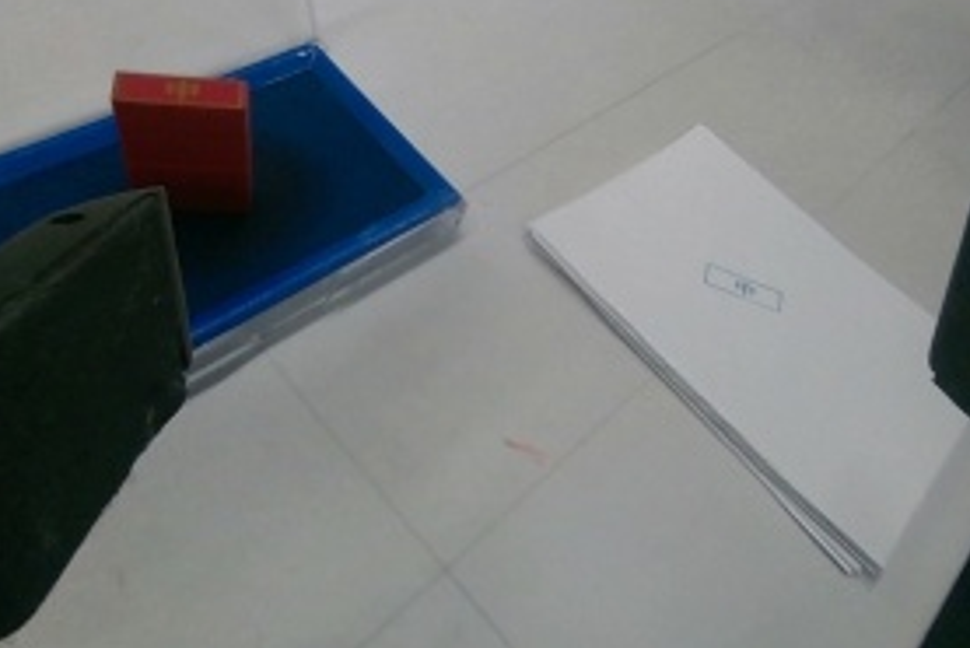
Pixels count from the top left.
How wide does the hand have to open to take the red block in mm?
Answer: 33
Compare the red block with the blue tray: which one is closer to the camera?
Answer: red block
